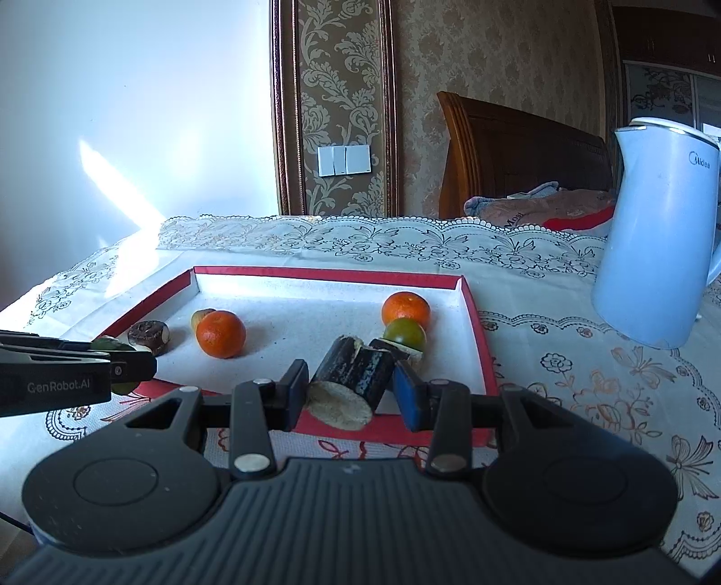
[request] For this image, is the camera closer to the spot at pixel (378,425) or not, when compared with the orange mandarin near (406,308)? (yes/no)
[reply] Yes
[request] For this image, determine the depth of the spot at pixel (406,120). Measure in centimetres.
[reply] About 108 centimetres.
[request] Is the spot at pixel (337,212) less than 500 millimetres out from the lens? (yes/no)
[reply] No
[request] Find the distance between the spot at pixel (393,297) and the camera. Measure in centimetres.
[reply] The spot at pixel (393,297) sits about 30 centimetres away.
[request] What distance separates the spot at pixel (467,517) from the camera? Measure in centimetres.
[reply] I'd say 4 centimetres.
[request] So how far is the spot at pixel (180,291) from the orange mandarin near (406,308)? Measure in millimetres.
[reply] 257 millimetres or so.
